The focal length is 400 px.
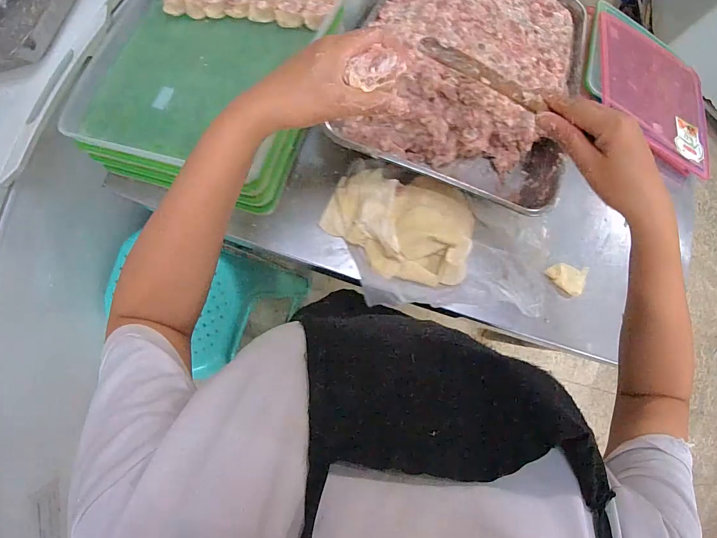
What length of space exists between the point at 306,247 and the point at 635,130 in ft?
1.36

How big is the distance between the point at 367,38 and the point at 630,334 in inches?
13.70

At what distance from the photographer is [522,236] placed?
531 mm

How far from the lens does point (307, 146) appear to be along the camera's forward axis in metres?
0.55

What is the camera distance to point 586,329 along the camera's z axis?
526 millimetres

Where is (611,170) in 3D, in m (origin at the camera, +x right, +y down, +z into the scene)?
(0.188, -0.076, 0.247)

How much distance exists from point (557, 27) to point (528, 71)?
0.14 meters

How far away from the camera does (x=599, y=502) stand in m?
0.18

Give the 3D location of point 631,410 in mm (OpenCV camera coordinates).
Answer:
(257, 139, 296)

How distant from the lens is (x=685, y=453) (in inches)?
8.40

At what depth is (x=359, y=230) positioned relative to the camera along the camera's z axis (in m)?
0.52

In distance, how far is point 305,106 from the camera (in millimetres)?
274

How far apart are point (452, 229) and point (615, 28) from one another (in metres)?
0.59

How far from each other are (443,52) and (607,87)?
1.579ft

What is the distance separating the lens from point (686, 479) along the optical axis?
0.634 feet

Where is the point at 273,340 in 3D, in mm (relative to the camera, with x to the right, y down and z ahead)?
(-59, 48, 266)

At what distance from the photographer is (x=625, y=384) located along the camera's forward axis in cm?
32.3
